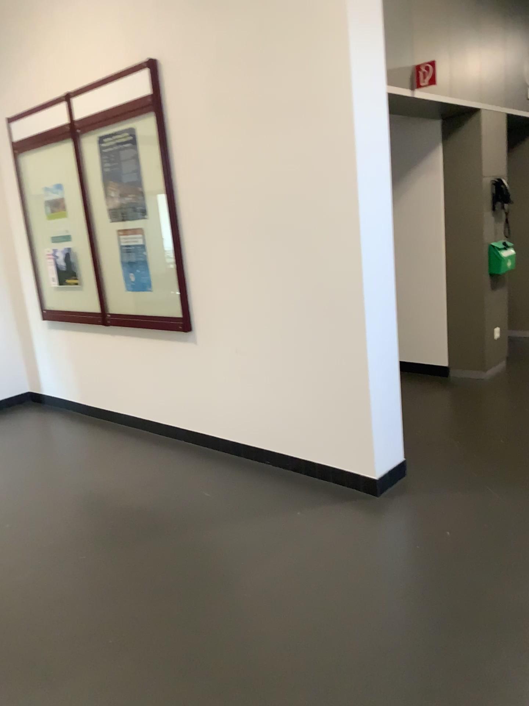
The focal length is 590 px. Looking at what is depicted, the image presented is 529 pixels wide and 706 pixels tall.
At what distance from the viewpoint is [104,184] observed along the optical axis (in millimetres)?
3963

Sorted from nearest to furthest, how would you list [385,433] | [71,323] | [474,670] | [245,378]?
1. [474,670]
2. [385,433]
3. [245,378]
4. [71,323]

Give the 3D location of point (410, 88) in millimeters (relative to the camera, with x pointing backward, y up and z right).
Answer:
(-3561, 1597, 882)

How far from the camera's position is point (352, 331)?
2.89 metres

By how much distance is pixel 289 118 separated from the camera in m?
2.87

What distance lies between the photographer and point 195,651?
204 centimetres

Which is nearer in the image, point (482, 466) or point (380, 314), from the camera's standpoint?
point (380, 314)

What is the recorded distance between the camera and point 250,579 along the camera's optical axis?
242cm

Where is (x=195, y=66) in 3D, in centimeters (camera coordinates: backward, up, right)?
(-320, 156, -38)

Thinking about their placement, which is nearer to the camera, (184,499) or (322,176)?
(322,176)

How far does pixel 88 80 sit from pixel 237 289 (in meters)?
1.78

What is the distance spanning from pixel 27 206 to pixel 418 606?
160 inches

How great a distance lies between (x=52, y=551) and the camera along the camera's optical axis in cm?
277

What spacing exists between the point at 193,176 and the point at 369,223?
1174mm

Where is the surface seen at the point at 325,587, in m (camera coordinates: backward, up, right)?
(-2.32, -0.94, 0.24)

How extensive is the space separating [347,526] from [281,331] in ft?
3.57

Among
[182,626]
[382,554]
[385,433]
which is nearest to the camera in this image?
[182,626]

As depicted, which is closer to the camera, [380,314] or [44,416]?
[380,314]

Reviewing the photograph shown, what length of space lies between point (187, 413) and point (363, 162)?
6.72 ft

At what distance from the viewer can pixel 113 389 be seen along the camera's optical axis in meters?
4.50

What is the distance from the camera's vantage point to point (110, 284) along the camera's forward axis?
420 centimetres

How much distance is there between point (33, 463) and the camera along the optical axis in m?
3.88

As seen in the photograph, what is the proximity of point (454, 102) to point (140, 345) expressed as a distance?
2740mm
